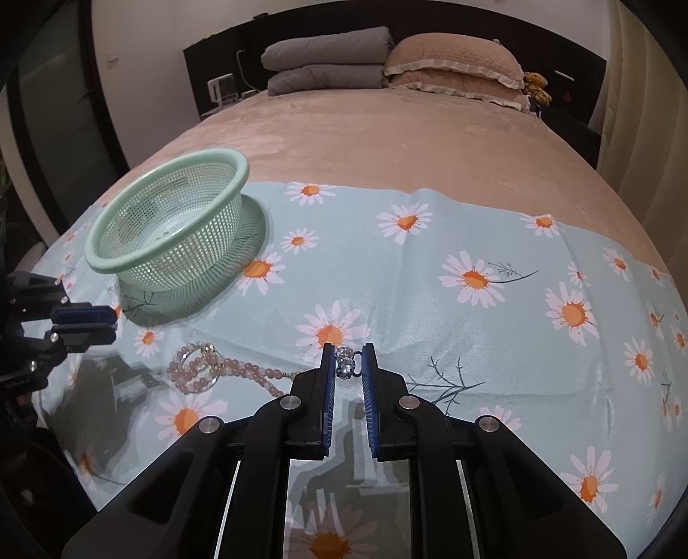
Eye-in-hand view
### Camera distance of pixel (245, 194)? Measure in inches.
About 13.1 inches.

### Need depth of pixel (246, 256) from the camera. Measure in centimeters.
About 26.0 centimeters.

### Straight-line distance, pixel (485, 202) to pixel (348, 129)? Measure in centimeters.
About 34.8 centimeters.

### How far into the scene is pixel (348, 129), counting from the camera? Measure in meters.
About 0.490 meters.

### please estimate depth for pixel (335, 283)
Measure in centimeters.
About 22.7 centimeters.

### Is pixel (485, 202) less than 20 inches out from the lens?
Yes.

